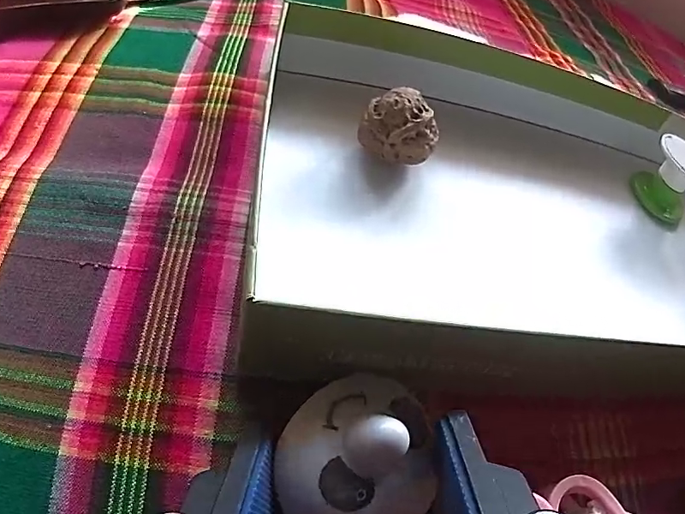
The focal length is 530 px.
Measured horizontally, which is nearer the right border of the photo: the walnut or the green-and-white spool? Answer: the green-and-white spool
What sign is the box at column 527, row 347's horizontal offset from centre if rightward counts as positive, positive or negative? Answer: positive
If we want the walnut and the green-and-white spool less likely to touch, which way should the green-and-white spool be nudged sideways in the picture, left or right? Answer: right
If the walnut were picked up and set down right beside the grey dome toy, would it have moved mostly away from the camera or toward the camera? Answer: toward the camera
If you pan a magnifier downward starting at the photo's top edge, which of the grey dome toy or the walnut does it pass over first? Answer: the walnut
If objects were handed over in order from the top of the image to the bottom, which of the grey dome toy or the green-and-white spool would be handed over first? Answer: the green-and-white spool
